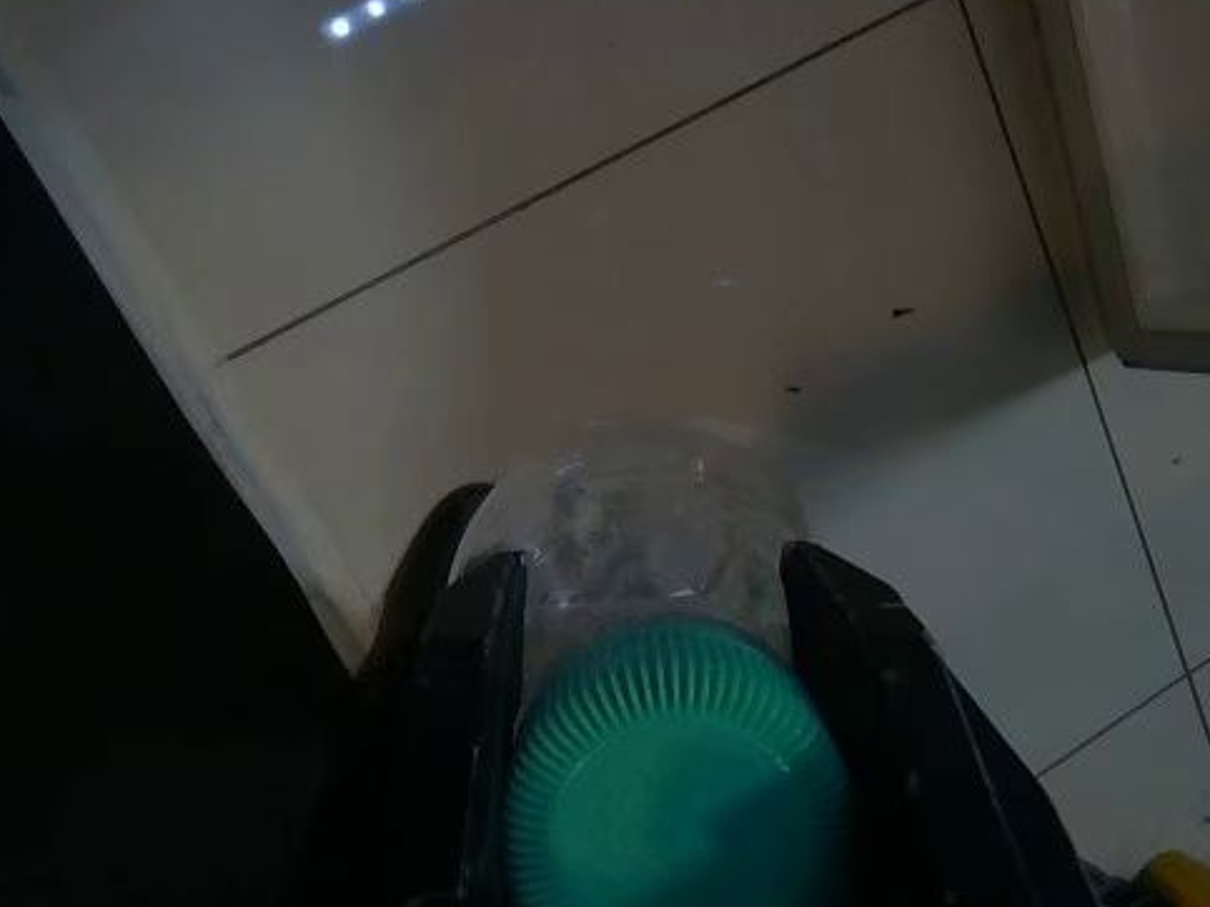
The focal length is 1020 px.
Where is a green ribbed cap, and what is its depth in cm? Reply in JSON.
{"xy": [675, 825], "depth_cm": 7.7}
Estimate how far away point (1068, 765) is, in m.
0.831
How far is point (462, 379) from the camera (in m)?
0.673
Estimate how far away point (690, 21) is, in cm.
66.5
